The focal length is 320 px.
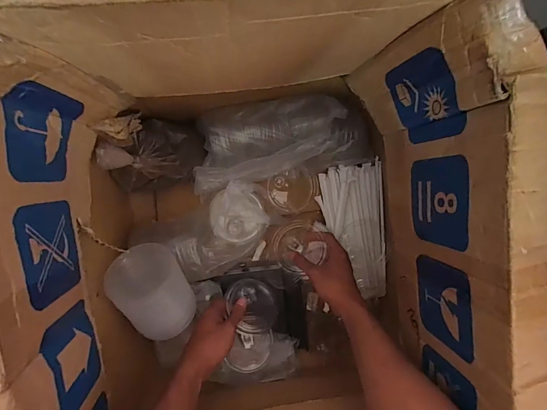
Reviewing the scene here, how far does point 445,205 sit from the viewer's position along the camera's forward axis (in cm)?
31.3

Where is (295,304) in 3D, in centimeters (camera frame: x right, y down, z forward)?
(4.2, 18.8, 61.2)

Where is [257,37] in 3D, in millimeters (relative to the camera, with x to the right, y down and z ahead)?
(-13, -135, 258)

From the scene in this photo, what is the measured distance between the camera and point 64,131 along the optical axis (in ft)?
1.06

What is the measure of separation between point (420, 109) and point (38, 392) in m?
0.41

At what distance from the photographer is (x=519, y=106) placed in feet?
0.75

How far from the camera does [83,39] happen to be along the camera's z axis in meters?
0.23

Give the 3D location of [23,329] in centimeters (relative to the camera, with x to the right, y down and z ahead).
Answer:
(-19.0, 9.5, 24.5)

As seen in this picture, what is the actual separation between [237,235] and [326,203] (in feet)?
0.57

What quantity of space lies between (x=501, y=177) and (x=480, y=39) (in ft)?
0.33

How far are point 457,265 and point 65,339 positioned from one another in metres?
0.37

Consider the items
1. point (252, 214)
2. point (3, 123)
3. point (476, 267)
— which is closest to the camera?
point (3, 123)

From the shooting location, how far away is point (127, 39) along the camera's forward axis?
233 mm

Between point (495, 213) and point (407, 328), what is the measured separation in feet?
0.74

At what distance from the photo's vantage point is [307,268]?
0.52 meters

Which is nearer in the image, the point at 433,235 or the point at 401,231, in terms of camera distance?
the point at 433,235

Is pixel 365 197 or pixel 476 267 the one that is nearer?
pixel 476 267

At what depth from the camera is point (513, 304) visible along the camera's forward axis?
243 mm

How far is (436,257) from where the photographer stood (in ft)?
1.10

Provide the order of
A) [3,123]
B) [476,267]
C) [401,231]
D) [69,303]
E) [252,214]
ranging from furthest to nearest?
[252,214], [401,231], [69,303], [476,267], [3,123]

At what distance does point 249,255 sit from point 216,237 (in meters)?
0.08

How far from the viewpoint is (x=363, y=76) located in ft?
1.25

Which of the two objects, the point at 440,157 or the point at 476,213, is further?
the point at 440,157
